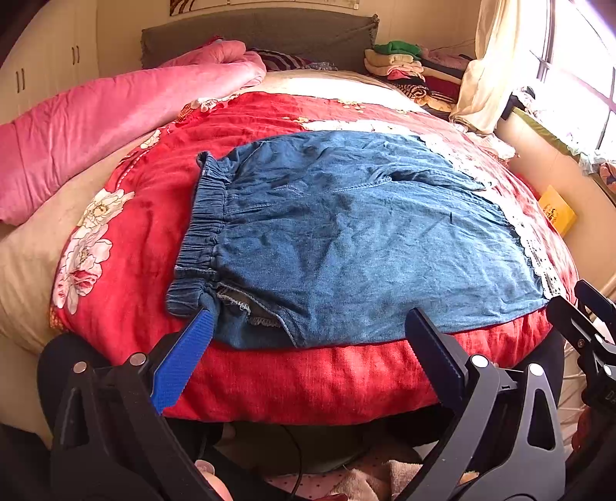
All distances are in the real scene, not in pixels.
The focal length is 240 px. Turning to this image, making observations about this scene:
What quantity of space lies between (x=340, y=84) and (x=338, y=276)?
1156 mm

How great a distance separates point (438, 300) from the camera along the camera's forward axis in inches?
7.60

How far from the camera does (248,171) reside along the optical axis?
28.7 cm

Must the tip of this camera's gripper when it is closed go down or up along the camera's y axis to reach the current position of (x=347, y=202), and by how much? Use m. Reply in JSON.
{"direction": "up", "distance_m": 0.083}

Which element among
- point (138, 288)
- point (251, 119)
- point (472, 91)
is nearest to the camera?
point (138, 288)

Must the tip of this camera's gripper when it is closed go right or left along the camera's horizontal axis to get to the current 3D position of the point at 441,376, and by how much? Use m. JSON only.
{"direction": "right", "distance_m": 0.051}

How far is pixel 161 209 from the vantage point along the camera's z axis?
243 millimetres

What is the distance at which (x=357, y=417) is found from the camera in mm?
173

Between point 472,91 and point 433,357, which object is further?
point 472,91

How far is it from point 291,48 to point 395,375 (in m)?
2.17

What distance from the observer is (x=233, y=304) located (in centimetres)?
17.1

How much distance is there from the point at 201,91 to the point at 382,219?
697 mm

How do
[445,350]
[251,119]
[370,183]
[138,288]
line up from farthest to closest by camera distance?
[251,119] → [370,183] → [138,288] → [445,350]

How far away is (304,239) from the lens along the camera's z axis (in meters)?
0.22

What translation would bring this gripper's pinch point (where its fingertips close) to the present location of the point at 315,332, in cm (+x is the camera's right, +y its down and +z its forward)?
(0.6, 2.8, 3.3)

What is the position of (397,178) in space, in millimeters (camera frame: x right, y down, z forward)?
(124, -93, 303)

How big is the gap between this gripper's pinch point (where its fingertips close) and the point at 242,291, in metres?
0.06

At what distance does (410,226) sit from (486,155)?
48.6 cm

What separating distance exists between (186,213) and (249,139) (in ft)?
0.65

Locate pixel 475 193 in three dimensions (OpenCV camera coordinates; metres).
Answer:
(0.289, -0.090, 0.328)

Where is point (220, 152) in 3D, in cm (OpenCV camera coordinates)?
(-14.3, -15.5, 35.2)

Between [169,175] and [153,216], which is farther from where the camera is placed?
[169,175]

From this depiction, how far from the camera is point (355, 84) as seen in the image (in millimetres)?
1011

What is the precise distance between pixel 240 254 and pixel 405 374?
0.585 feet

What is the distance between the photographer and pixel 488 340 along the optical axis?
0.19m

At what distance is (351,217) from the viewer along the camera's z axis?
0.24 meters

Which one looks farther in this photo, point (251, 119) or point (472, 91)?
point (472, 91)
